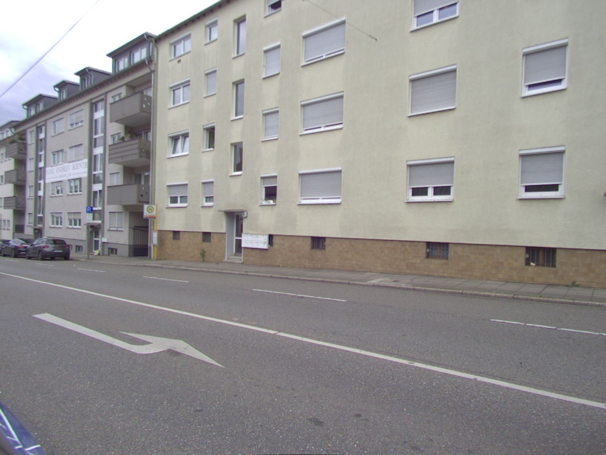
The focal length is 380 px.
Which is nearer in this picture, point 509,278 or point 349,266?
point 509,278

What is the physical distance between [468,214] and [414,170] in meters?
2.39

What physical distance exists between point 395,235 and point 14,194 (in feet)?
150

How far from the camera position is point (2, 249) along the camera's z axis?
31587 millimetres

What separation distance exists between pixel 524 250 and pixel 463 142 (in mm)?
3678

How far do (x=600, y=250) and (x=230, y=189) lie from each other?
582 inches

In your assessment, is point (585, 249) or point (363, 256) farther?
point (363, 256)

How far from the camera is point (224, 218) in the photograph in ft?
63.3

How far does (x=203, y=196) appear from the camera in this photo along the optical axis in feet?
67.6

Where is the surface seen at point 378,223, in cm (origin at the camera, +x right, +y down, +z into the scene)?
(277, -14, 1378)

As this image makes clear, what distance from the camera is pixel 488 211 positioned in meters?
11.5

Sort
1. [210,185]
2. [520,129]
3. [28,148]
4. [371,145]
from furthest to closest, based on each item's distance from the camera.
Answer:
[28,148] > [210,185] > [371,145] > [520,129]

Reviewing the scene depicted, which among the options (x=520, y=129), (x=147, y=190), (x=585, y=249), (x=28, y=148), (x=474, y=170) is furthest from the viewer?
(x=28, y=148)

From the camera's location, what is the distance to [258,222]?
17.7 m

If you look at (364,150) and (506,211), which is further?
(364,150)

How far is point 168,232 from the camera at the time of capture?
74.1 ft

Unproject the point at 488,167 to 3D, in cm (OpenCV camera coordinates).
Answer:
(565, -177, 1155)

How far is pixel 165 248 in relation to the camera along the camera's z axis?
22830mm

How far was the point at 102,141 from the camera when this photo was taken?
30313 millimetres

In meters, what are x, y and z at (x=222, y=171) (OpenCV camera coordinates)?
(-4.18, -2.79, 19.48)

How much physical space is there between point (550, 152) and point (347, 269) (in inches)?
296

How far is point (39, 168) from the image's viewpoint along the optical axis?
37.6 m

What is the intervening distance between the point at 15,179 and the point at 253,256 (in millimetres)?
35139
